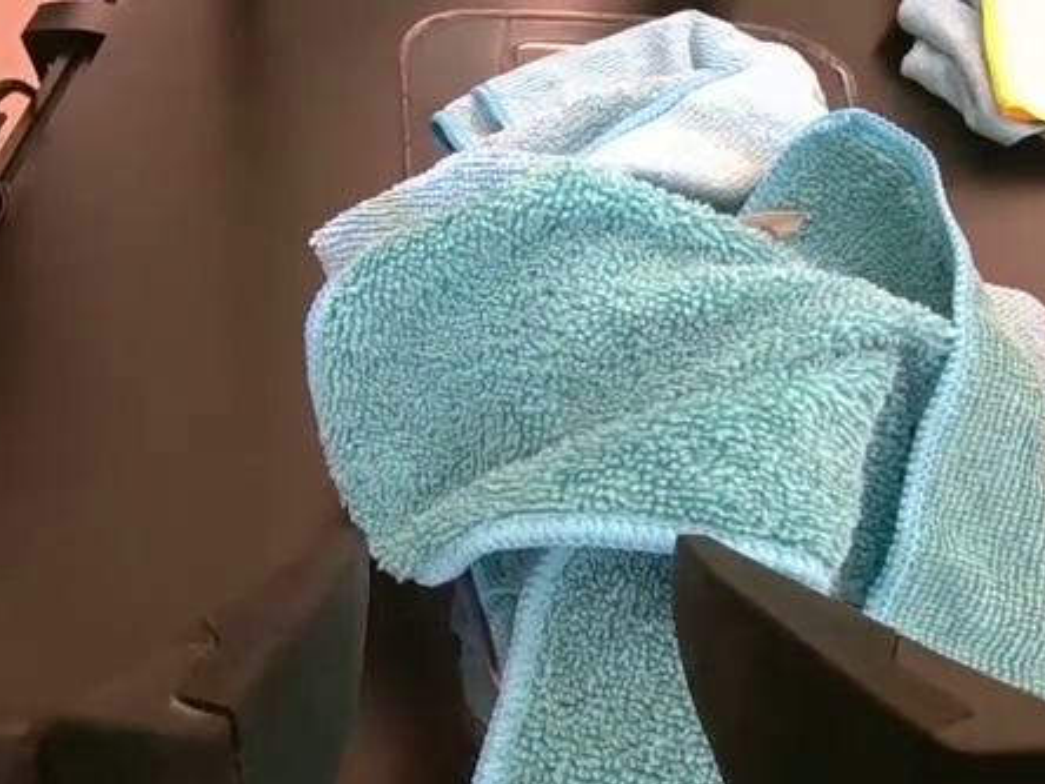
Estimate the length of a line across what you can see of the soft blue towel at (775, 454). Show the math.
Actual size ≈ 14.0 cm
Opposite edges: (413, 578), (1030, 368)
Size in the image = √((1030 − 413)² + (578 − 368)²) = 652 px
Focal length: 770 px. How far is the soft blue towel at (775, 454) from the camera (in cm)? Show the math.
Depth = focal length × actual size / size in the image = 770 × 14.0 / 652 = 16.5 cm
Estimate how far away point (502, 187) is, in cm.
16.5
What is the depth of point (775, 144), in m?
0.204
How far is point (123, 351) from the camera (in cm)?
30.3
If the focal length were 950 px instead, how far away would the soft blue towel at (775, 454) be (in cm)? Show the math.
Depth = focal length × actual size / size in the image = 950 × 14.0 / 652 = 20.4 cm
